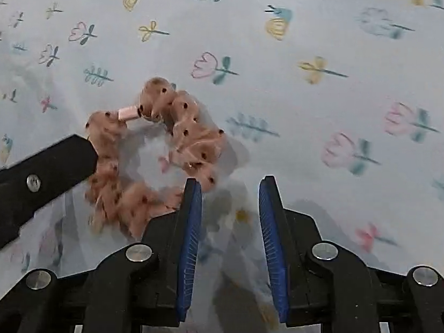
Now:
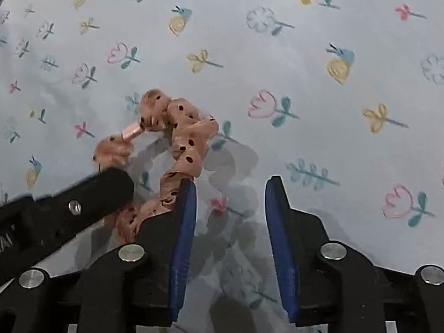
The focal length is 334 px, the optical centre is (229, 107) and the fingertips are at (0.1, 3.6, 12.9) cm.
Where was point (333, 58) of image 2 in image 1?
[272, 17]
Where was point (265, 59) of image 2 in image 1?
[208, 24]
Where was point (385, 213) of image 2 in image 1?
[326, 161]
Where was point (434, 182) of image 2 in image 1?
[377, 129]
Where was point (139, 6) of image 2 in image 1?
out of view
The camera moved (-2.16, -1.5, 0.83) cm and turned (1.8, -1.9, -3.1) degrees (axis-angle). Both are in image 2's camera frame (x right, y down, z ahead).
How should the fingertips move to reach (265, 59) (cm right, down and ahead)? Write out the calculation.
In image 1: (208, 24)
Lens distortion: small
Without the rotation = (208, 24) rotated by (-1.8, 1.9, 3.1) degrees = (223, 34)
Shift in x = 223 − 265 = -42 px
Pixels from centre = 223 − 229 = -6 px
Depth = (focal length × move right − pixels from centre × move ahead) ÷ shift = (334 × (-2.16) − (-6) × 0.83) ÷ (-42) = (-721.44 − (-4.98)) ÷ (-42) = -716.46 ÷ (-42) = 17.1 cm
Right of the camera = (x − centre x) × depth ÷ focal length = (265 − 229) × 17.1 ÷ 334 = 1.8 cm
Down from the camera = (y − centre y) × depth ÷ focal length = (59 − 107) × 17.1 ÷ 334 = -2.5 cm
Offset = (right, down, depth) − fingertips = (1.8, -2.5, 17.1) − (0.1, 3.6, 12.9) = (1.7, -6.1, 4.2) cm
Between the fingers? no
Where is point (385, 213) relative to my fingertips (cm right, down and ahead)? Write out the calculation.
In image 1: (326, 161)
Lens distortion: too large to triangulate
Depth by eye ≈ 12.4 cm
Right of the camera ≈ 6.6 cm
Down from the camera ≈ 4.4 cm
Offset = (right, down, depth) − fingertips = (6.6, 4.4, 12.4) − (0.1, 3.6, 12.9) = (6.5, 0.8, -0.5) cm
Between the fingers? no
